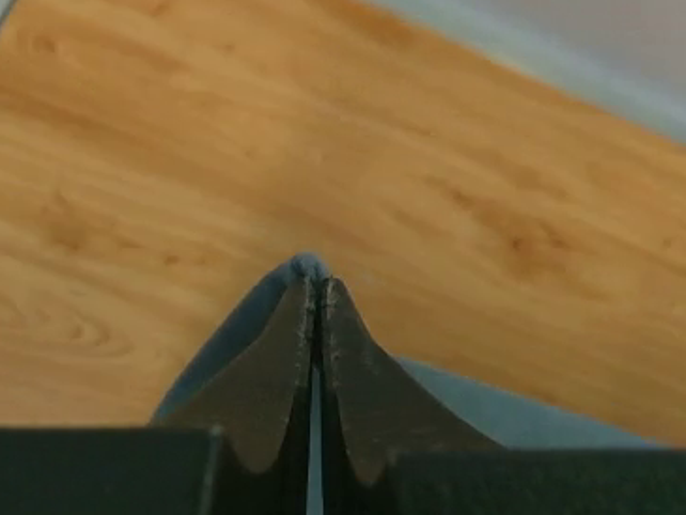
What distance is pixel x=512, y=237 from the camera at?
(1) 59cm (2) 38cm (3) 92cm (4) 25cm
1

Measure the straight-line distance from pixel x=309, y=235 to pixel x=677, y=29.
(1) 65cm (2) 34cm (3) 124cm (4) 18cm
2

Measure pixel x=218, y=21 to pixel x=679, y=320, straight line.
(1) 425cm (2) 201cm (3) 45cm (4) 95cm
3

